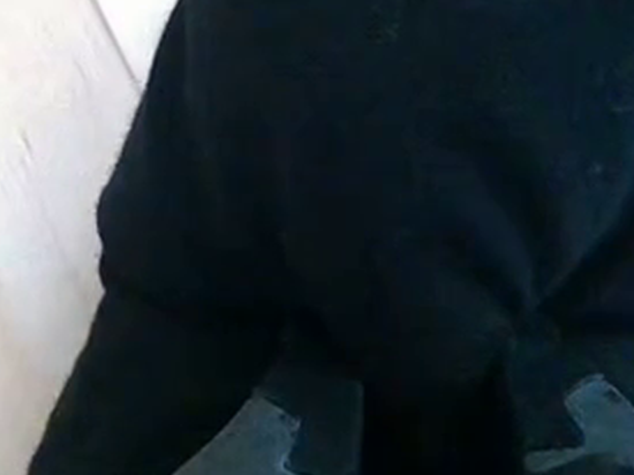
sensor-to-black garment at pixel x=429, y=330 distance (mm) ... 90
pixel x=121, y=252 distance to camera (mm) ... 120
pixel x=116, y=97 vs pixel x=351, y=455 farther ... pixel x=116, y=97
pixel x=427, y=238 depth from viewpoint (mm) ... 97
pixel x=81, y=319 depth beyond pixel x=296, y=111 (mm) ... 57
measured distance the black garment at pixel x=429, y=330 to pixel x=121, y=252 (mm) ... 55
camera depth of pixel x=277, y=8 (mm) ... 94
